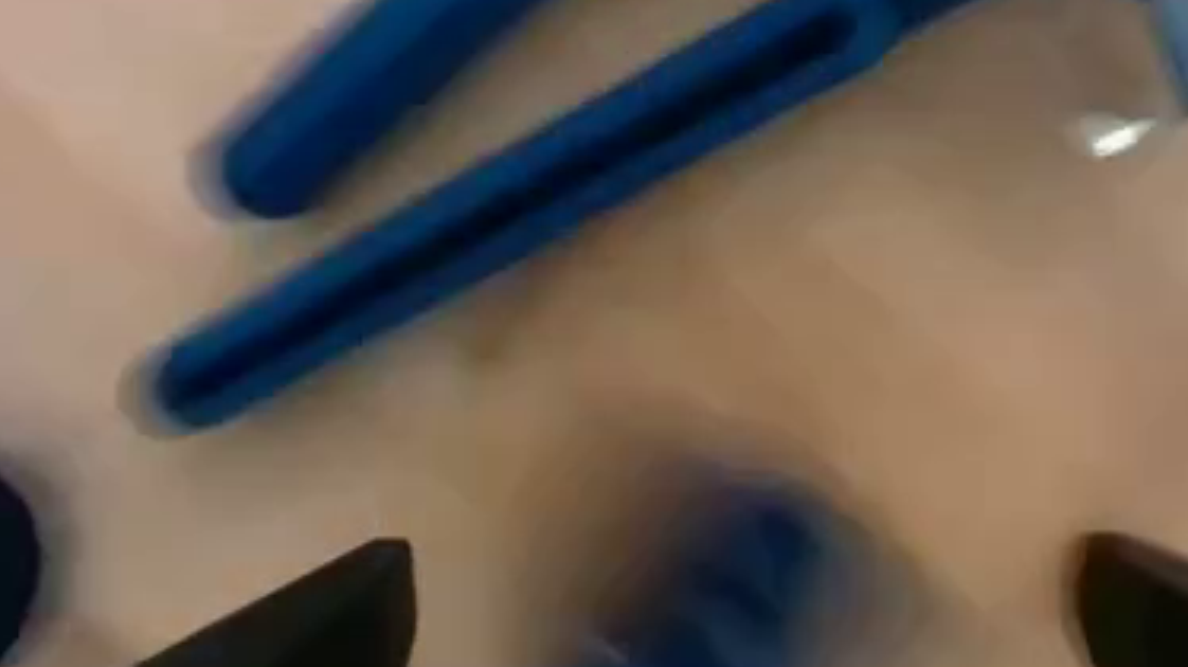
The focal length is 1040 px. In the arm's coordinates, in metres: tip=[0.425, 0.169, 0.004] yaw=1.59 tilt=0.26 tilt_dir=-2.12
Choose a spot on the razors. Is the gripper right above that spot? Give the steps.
Razors: at (681, 90)
Spot straight below the gripper: (780, 568)
Error right in the image ≈ -0.010 m
Error up in the image ≈ 0.051 m
Image right, in the arm's axes = (cos(yaw), sin(yaw)) = (cos(1.59), sin(1.59)) = (-0.019, 1.000)
Image up, in the arm's axes = (-sin(yaw), cos(yaw)) = (-1.000, -0.019)
Move = error right × image right + error up × image up = -0.010 × (-0.019, 1.000) + 0.051 × (-1.000, -0.019) = (-0.051, -0.011) m
Goal = tip + move = (0.425, 0.169) + (-0.051, -0.011) = (0.374, 0.158) m
Distance to move = √((-0.051)² + (-0.011)²) = 0.052 m
Lined up (within 0.02 m)? 0.052 ≥ 0.02, so no
